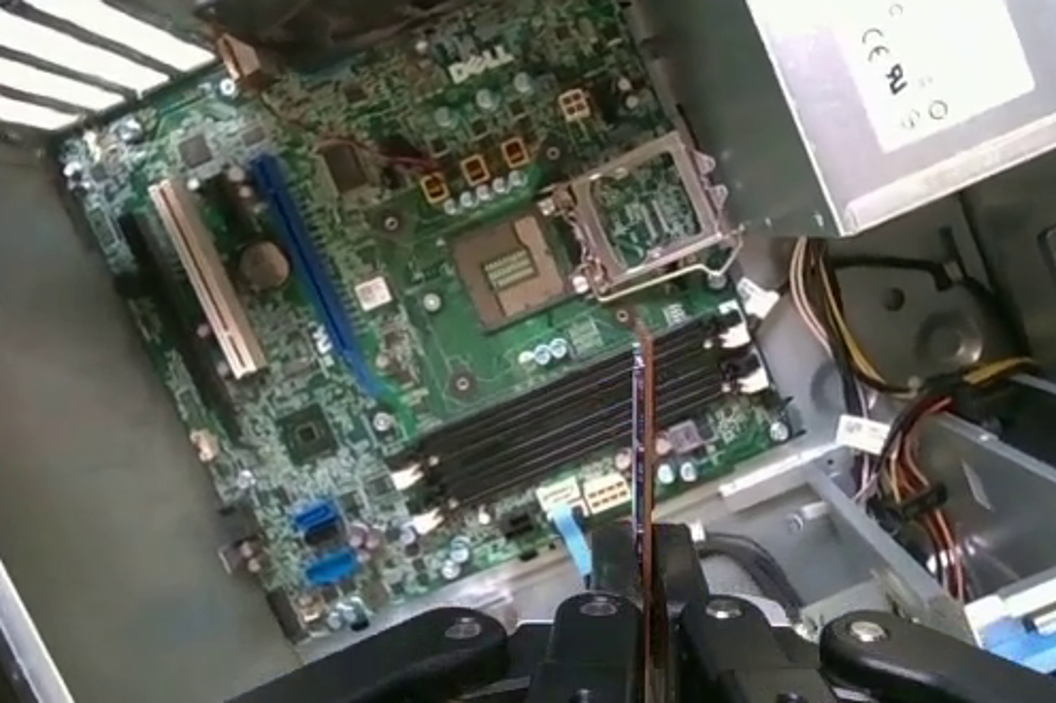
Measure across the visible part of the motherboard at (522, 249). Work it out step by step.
Real size: about 24.9 cm
Edge pixels: (173, 395), (714, 170)
Size in pixels = sqrt((714 - 173)^2 + (395 - 170)^2) = 586 px
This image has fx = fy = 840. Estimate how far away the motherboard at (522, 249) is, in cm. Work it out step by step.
Depth = focal length * real size / size in pixels = 840 * 24.9 / 586 = 35.7 cm
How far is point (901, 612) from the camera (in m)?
0.325
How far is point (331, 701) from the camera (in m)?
0.091
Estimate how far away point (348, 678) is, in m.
0.096
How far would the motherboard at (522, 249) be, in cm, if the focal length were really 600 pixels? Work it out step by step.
Depth = focal length * real size / size in pixels = 600 * 24.9 / 586 = 25.5 cm
